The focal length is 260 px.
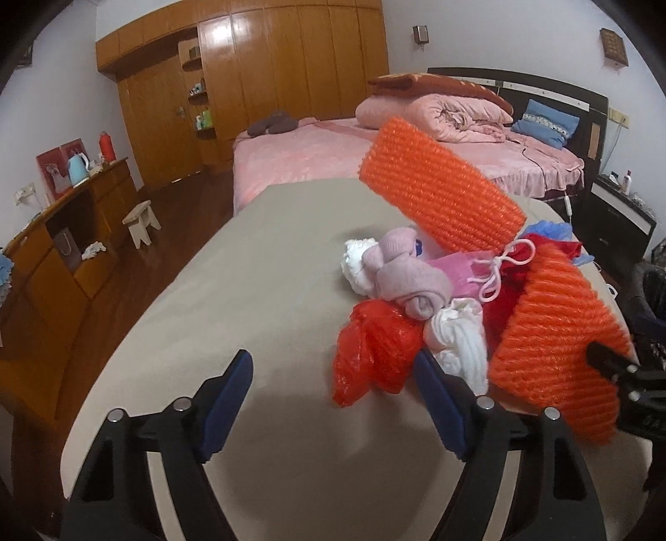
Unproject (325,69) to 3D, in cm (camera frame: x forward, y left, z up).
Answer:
(226.3, 9.5, 256.6)

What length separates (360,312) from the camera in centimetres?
14.8

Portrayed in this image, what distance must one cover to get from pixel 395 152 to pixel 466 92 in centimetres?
113.5

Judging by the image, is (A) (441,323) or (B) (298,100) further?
(B) (298,100)

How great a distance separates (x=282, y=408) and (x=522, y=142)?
1.73 m

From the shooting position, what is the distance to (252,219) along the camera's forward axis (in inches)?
14.16

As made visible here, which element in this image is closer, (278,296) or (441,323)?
(441,323)

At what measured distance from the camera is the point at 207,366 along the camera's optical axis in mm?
178

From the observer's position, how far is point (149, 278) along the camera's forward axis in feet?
4.01

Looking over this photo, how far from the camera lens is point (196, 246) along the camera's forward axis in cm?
144.0

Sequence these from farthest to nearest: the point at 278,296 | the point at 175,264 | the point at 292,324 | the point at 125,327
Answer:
1. the point at 175,264
2. the point at 125,327
3. the point at 278,296
4. the point at 292,324

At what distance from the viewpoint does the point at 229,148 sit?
2541 mm

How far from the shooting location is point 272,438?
0.443 feet

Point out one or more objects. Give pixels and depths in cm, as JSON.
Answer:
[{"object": "red bag", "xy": [371, 354], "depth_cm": 13.5}, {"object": "bench", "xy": [258, 266], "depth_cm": 26.9}]

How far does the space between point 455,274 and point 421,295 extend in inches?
1.32

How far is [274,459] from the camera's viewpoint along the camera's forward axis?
0.408ft

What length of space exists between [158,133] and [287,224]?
360.7cm

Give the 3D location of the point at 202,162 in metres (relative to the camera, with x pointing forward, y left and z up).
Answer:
(2.824, 1.756, 1.618)
